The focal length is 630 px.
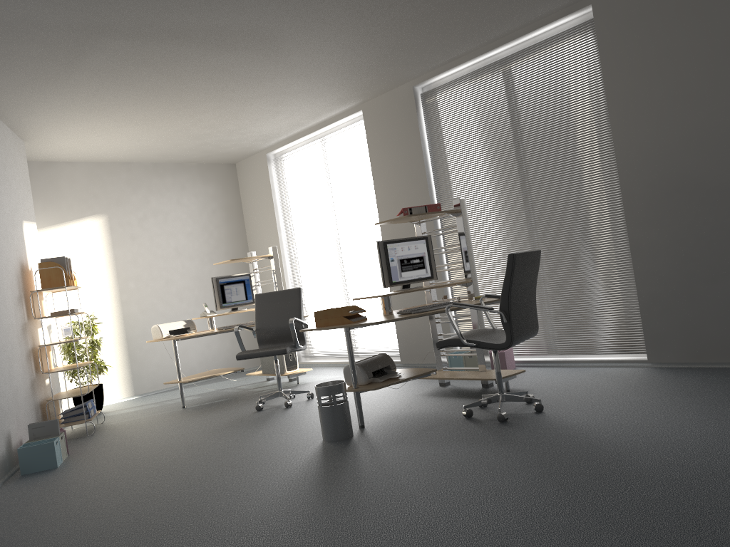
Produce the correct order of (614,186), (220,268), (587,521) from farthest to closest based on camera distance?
1. (220,268)
2. (614,186)
3. (587,521)

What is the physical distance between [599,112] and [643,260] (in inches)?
49.6

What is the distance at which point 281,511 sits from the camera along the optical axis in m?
2.98

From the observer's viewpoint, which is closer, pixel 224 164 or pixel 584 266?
pixel 584 266

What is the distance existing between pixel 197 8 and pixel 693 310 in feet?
13.6

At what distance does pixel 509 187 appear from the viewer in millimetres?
5893

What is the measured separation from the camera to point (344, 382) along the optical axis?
166 inches

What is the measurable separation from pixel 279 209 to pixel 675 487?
681 cm

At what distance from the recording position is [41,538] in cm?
311

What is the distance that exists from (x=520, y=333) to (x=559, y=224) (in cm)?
185

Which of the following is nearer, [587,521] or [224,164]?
[587,521]

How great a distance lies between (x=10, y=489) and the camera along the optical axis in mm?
4195

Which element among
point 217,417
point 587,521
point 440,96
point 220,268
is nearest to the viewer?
point 587,521

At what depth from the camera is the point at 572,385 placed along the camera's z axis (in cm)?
475

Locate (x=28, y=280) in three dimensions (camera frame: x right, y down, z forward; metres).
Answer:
(-3.17, 0.06, 5.96)

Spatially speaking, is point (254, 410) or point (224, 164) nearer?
point (254, 410)

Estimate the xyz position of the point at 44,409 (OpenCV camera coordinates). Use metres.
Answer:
(-2.97, 1.26, 5.85)

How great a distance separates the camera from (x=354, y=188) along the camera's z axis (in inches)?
301

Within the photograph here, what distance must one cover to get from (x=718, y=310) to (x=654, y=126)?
1453mm

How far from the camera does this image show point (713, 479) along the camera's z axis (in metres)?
2.57

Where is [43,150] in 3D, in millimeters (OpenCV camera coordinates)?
(-3577, -1370, 7042)

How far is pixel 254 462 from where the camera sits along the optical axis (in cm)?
393

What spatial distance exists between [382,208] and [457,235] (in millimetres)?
1045
